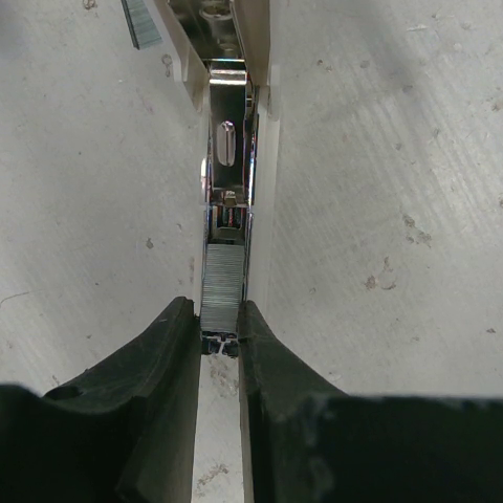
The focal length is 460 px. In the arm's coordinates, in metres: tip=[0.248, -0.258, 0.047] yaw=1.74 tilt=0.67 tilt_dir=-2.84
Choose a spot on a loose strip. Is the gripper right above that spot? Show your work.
Loose strip: pixel (140, 21)
Spot straight below the gripper: (218, 303)
Gap right in the image ≈ -0.035 m
Gap up in the image ≈ 0.098 m
Image right, in the arm's axes = (cos(yaw), sin(yaw)) = (cos(1.74), sin(1.74)) = (-0.168, 0.986)
Image up, in the arm's axes = (-sin(yaw), cos(yaw)) = (-0.986, -0.168)
Move = gap right × image right + gap up × image up = -0.035 × (-0.168, 0.986) + 0.098 × (-0.986, -0.168) = (-0.091, -0.051) m
Target = tip + move = (0.248, -0.258) + (-0.091, -0.051) = (0.157, -0.309) m
Distance to move = √((-0.091)² + (-0.051)²) = 0.104 m
Lined up (within 0.02 m)? 0.104 ≥ 0.02, so no
